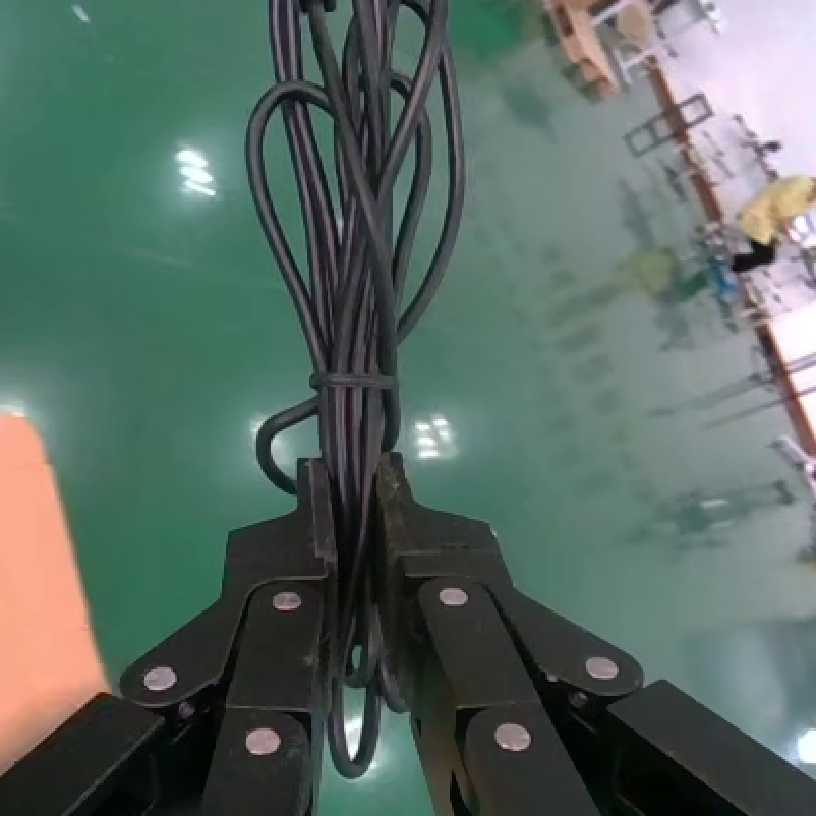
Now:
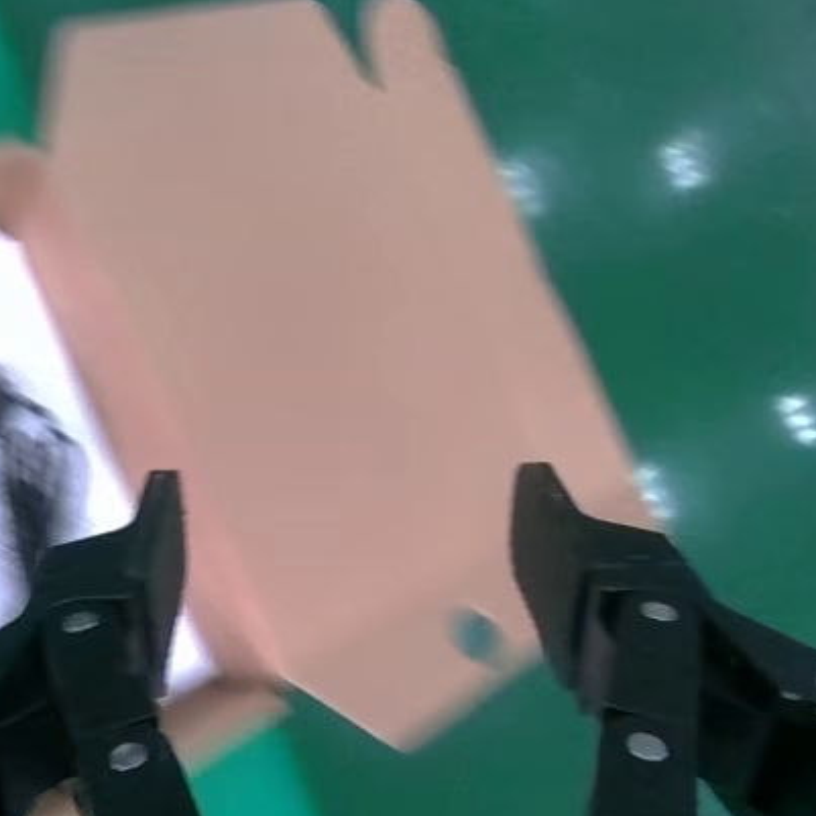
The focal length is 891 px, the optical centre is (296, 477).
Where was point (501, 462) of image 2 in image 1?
hidden
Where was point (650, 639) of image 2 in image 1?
on the gripper
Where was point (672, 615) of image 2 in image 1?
on the gripper
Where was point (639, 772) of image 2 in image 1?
on the gripper
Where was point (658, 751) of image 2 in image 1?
on the gripper
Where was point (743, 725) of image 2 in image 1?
on the gripper
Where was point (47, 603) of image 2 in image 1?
on the gripper
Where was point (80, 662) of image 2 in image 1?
on the gripper
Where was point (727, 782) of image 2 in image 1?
on the gripper
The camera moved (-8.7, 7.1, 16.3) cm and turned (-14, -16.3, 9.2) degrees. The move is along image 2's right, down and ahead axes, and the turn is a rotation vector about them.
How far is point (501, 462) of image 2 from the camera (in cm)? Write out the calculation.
Match in image 1: hidden, so can't triangulate
Estimated depth ≈ 44.1 cm
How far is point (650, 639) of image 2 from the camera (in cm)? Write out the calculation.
Match in image 1: it moves with the camera, so can't triangulate
Estimated depth ≈ 10.9 cm
